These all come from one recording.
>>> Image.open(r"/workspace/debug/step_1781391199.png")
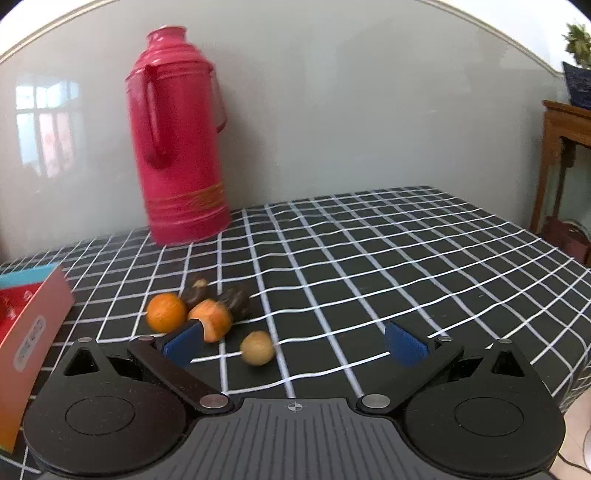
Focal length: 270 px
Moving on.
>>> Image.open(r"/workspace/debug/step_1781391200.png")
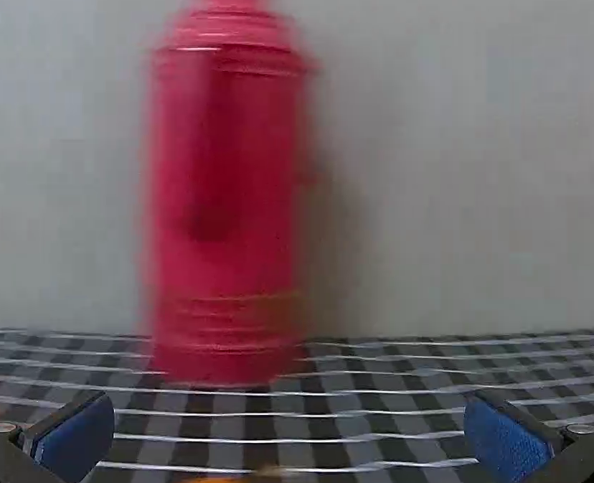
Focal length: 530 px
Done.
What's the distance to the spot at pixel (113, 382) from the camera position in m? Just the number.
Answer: 0.406
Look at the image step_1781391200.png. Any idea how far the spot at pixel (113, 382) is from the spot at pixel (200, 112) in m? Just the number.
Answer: 0.223
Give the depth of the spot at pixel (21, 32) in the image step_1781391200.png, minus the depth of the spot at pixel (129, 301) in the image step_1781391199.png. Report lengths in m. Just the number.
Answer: 0.232
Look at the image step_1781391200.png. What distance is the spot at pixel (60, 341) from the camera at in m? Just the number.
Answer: 0.482
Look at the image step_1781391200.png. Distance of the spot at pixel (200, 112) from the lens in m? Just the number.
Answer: 0.369
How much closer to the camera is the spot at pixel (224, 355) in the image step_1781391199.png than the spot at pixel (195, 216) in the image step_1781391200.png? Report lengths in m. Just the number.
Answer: 0.184
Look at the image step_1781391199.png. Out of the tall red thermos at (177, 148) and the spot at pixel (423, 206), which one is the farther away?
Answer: spot at pixel (423, 206)
